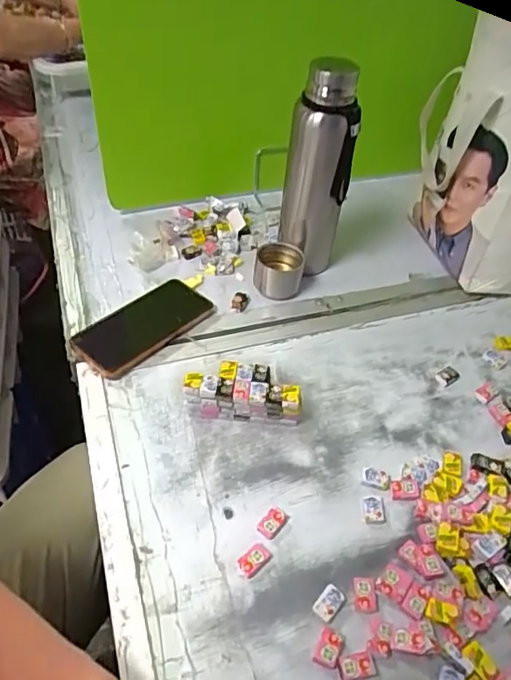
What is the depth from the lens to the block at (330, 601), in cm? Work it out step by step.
Edge pixels: (339, 589), (318, 617)
Actual size across the line of sight ≈ 2.9 cm
Size in the image = √((339 − 318)² + (617 − 589)²) = 35 px
Focal length ≈ 530 px
Distance = focal length × actual size / size in the image = 530 × 2.9 / 35 = 43.9 cm
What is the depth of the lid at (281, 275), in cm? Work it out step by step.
Edge pixels: (278, 242), (278, 300)
Actual size across the line of sight ≈ 7.6 cm
Size in the image = 300 − 242 = 58 px
Distance = focal length × actual size / size in the image = 530 × 7.6 / 58 = 69.4 cm
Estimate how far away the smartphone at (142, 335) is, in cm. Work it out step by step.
Edge pixels: (87, 363), (196, 290)
Actual size across the line of sight ≈ 15.6 cm
Size in the image = √((196 − 87)² + (363 − 290)²) = 131 px
Distance = focal length × actual size / size in the image = 530 × 15.6 / 131 = 63.1 cm
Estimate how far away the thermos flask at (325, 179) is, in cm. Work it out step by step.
Edge pixels: (335, 57), (305, 275)
Actual size across the line of sight ≈ 27.1 cm
Size in the image = √((335 − 305)² + (275 − 57)²) = 220 px
Distance = focal length × actual size / size in the image = 530 × 27.1 / 220 = 65.3 cm
